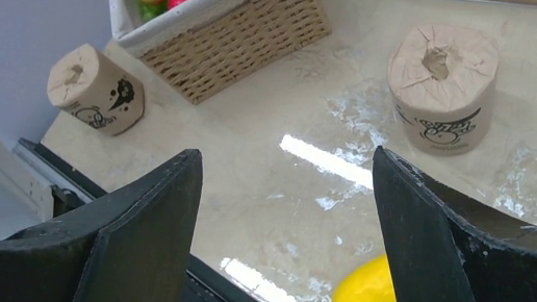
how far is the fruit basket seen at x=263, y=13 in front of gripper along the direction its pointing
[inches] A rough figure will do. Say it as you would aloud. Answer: fourteen inches
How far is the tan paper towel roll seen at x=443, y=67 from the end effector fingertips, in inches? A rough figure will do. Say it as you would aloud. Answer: twelve inches
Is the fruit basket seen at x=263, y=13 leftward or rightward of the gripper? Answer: left
